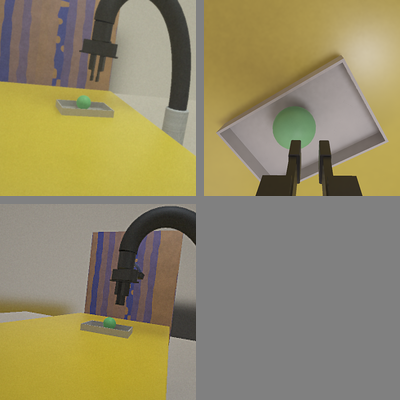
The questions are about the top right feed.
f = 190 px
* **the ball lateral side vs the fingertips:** left
